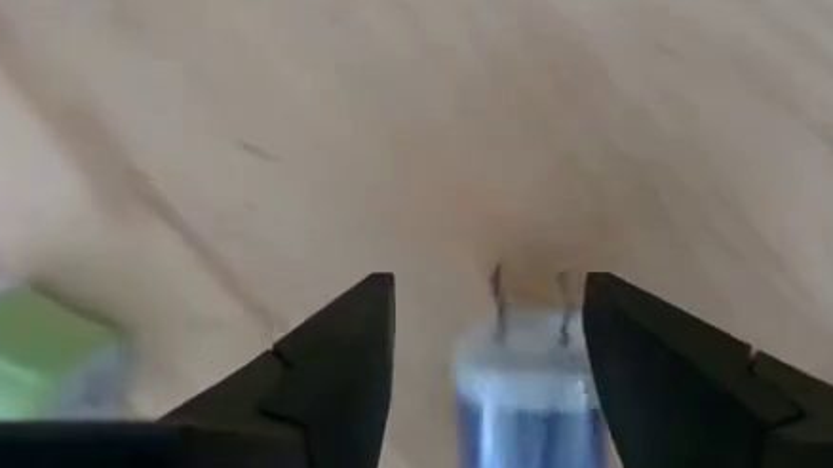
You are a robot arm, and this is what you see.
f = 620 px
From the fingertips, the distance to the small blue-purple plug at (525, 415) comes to 2.5 cm.
